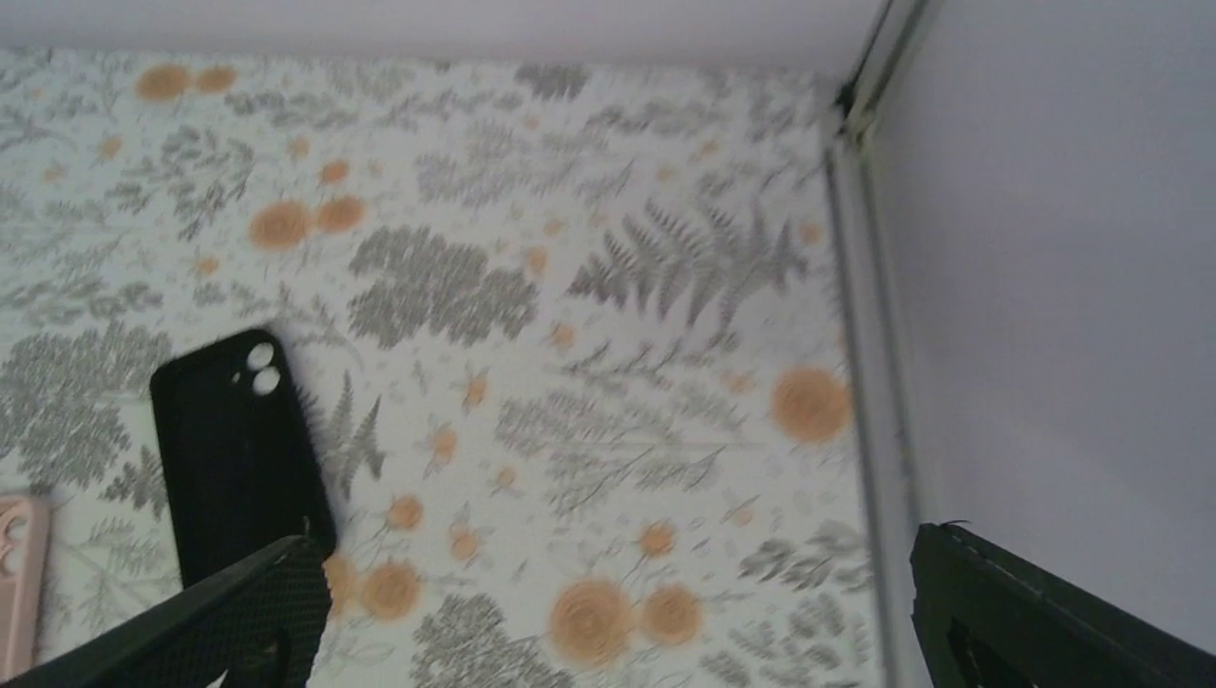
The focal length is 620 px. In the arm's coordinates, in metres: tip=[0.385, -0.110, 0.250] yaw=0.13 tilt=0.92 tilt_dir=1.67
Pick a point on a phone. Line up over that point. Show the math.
Phone: at (238, 459)
Where the gripper would land: (611, 633)
Gap right in the picture ≈ -0.211 m
Gap up in the picture ≈ 0.086 m
Picture right, in the arm's axes = (cos(yaw), sin(yaw)) = (cos(0.13), sin(0.13)) = (0.992, 0.130)
Picture up, in the arm's axes = (-sin(yaw), cos(yaw)) = (-0.130, 0.992)
Move = gap right × picture right + gap up × picture up = -0.211 × (0.992, 0.130) + 0.086 × (-0.130, 0.992) = (-0.220, 0.058) m
Goal = tip + move = (0.385, -0.110) + (-0.220, 0.058) = (0.165, -0.052) m
Distance to move = √((-0.220)² + 0.058²) = 0.228 m
Lined up before moving (within 0.02 m)? 0.228 ≥ 0.02, so no
